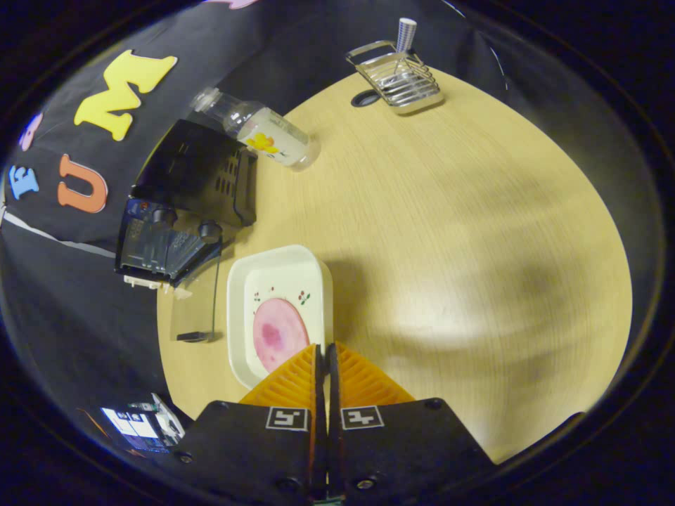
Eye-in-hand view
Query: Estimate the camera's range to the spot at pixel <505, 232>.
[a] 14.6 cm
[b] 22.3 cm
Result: [a] 14.6 cm
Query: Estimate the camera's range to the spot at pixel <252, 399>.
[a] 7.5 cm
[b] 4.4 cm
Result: [a] 7.5 cm
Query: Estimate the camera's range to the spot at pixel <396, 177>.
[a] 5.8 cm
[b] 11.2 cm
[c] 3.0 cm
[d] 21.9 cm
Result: [d] 21.9 cm
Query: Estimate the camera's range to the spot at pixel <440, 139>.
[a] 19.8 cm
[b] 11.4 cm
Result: [a] 19.8 cm
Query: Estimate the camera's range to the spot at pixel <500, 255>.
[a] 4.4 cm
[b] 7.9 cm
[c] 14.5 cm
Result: [c] 14.5 cm
